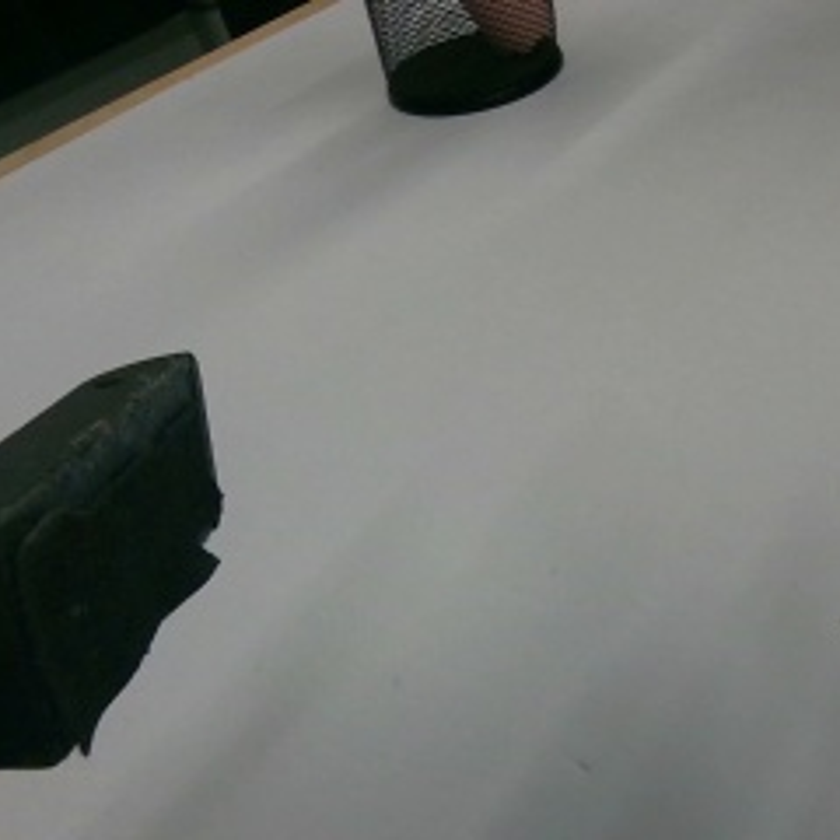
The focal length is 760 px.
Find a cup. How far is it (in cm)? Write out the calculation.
Location: (463, 50)
Edges: (379, 57), (561, 57)
Size in pixels = 561 - 379 = 182 px
True size ≈ 8.2 cm
Distance = focal length × true size / size in pixels = 760 × 8.2 / 182 = 34.2 cm
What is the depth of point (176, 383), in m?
0.09
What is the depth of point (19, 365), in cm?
25.2
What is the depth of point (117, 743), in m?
0.15
